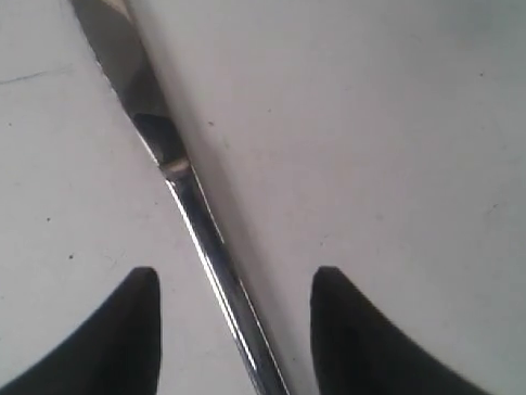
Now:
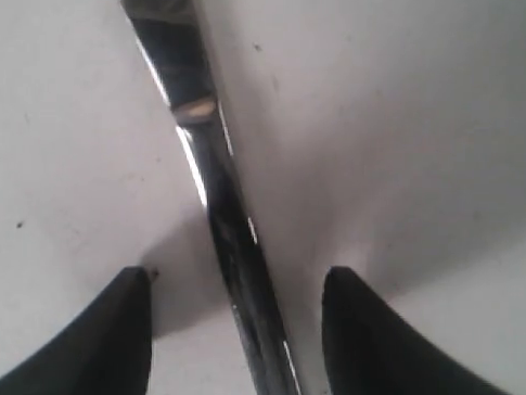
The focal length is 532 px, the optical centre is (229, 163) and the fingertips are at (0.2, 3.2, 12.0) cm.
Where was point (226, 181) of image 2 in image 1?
[204, 215]
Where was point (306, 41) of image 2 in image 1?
[242, 115]
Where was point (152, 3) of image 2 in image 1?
[140, 102]
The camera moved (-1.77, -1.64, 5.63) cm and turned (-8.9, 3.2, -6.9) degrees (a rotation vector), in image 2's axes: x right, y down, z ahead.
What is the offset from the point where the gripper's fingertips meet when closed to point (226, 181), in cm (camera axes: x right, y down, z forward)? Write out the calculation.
Same point in image 1: (204, 215)
Lens distortion: small
Without the rotation = (204, 215) rotated by (8.9, -3.2, 6.9) degrees = (173, 127)
Shift in y = 127 − 181 = -54 px
Pixels from centre = 127 − 163 = -36 px
Depth = (focal length × move down − pixels from centre × move ahead) / shift = (532 × (-1.64) − (-36) × 5.63) / (-54) = (-872.48 − (-202.68)) / (-54) = -669.8 / (-54) = 12.4 cm
Right of the camera = (x − centre x) × depth / focal length = (226 − 229) × 12.4 / 532 = -0.1 cm
Down from the camera = (y − centre y) × depth / focal length = (181 − 163) × 12.4 / 532 = 0.4 cm
From the fingertips = (right, down, depth) − fingertips = (-0.1, 0.4, 12.4) − (0.2, 3.2, 12.0) = (-0.3, -2.8, 0.4) cm
If I closed now, would that point be between the fingertips? no
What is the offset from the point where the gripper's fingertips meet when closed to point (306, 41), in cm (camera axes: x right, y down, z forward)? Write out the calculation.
Same point in image 1: (242, 115)
Lens distortion: small
Without the rotation = (242, 115) rotated by (8.9, -3.2, 6.9) degrees = (223, 30)
Shift in x = 223 − 306 = -83 px
Pixels from centre = 223 − 229 = -6 px
Depth = (focal length × move right − pixels from centre × move ahead) / shift = (532 × (-1.77) − (-6) × 5.63) / (-83) = (-941.64 − (-33.78)) / (-83) = -907.86 / (-83) = 10.9 cm
Right of the camera = (x − centre x) × depth / focal length = (306 − 229) × 10.9 / 532 = 1.6 cm
Down from the camera = (y − centre y) × depth / focal length = (41 − 163) × 10.9 / 532 = -2.5 cm
From the fingertips = (right, down, depth) − fingertips = (1.6, -2.5, 10.9) − (0.2, 3.2, 12.0) = (1.4, -5.7, -1.1) cm
If I closed now, would that point be between the fingertips? no
